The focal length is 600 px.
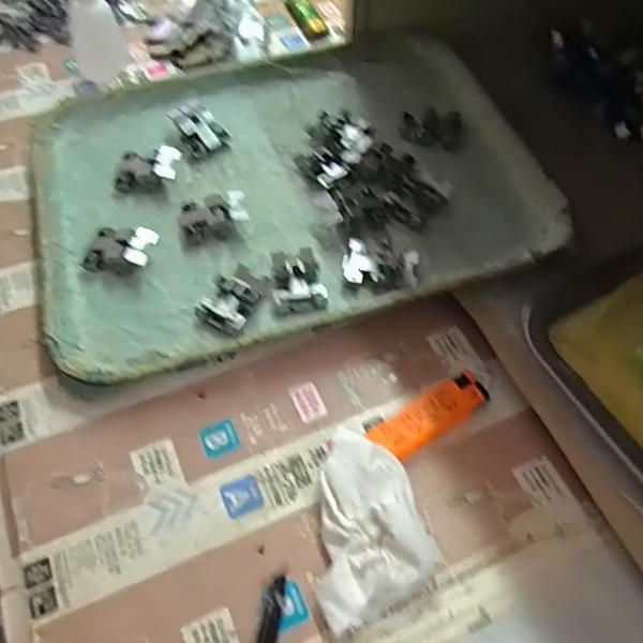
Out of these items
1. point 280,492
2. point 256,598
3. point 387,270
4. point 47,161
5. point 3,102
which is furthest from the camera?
point 3,102

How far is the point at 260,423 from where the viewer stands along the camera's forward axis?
1.143ft

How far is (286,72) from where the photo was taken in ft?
1.627

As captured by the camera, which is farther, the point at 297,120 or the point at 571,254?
the point at 297,120

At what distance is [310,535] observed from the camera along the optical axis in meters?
0.315

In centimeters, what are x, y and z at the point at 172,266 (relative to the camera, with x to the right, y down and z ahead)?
(-9.9, -3.7, 39.7)

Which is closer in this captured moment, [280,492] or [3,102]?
[280,492]

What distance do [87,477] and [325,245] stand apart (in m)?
0.202

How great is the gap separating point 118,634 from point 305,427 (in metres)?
0.139

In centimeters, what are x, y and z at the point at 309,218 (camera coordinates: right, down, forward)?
(-0.9, -7.2, 42.0)

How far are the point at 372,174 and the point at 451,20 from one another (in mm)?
175

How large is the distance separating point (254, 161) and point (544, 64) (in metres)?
0.272

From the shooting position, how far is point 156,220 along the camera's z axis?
415 mm

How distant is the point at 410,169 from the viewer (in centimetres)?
42.6

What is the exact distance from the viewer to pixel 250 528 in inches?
12.43

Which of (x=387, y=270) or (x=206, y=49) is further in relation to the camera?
(x=206, y=49)

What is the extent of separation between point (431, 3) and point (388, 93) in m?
0.086

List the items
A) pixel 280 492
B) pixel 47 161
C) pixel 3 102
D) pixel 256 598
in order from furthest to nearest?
pixel 3 102, pixel 47 161, pixel 280 492, pixel 256 598

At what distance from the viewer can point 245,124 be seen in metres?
0.463

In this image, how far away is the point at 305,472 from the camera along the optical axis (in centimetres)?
33.4

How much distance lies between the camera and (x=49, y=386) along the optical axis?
353 mm

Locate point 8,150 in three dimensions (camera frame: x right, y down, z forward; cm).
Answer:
(-24.4, -13.3, 46.7)

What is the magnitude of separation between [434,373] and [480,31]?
1.038ft
